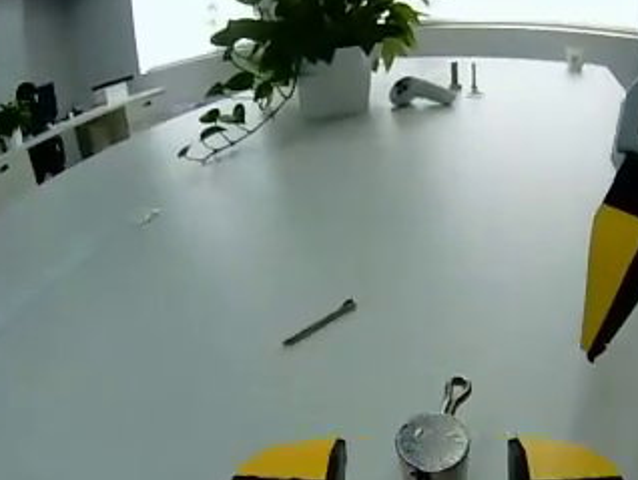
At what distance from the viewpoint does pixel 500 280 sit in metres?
0.26

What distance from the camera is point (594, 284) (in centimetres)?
11.2

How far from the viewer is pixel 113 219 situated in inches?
19.39

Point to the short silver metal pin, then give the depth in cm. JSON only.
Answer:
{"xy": [434, 478], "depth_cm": 9.2}

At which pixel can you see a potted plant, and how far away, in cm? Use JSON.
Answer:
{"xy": [322, 7], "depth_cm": 63.2}

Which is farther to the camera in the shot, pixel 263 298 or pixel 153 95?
pixel 153 95

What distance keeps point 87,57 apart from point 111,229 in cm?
467.1

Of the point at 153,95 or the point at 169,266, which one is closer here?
the point at 169,266

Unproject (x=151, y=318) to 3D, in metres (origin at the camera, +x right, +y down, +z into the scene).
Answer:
(-0.125, 0.054, 0.291)

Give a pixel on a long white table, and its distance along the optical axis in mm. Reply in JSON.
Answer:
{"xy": [109, 330], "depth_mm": 285}

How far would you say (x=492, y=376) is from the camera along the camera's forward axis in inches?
7.40

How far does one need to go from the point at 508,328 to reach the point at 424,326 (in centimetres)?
4.8

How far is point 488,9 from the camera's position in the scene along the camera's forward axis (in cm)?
188.7

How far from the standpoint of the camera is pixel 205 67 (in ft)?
10.31

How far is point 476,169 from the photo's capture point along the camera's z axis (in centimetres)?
43.2

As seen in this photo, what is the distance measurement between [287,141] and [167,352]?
1.518 feet

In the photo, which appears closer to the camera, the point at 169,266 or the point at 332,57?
the point at 169,266

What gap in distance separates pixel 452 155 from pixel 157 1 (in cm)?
373.4

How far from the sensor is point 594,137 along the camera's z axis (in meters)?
0.50

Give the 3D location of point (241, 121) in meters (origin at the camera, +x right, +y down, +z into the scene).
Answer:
(-0.118, -0.170, 0.599)
